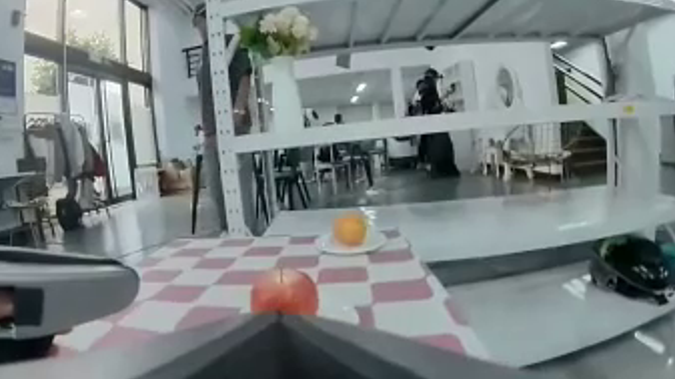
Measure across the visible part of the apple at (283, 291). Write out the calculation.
Real size ≈ 7.4 cm
Endpoints: (251, 291), (317, 291)
Apparent size = 317 − 251 = 66 px
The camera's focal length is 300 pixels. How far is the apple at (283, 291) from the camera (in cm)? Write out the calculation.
Depth = focal length × real size / apparent size = 300 × 7.4 / 66 = 33.6 cm
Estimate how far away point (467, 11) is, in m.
1.008
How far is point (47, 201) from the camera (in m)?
2.938
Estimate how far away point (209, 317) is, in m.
0.391
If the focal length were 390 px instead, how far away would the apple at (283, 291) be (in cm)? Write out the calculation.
Depth = focal length × real size / apparent size = 390 × 7.4 / 66 = 43.7 cm
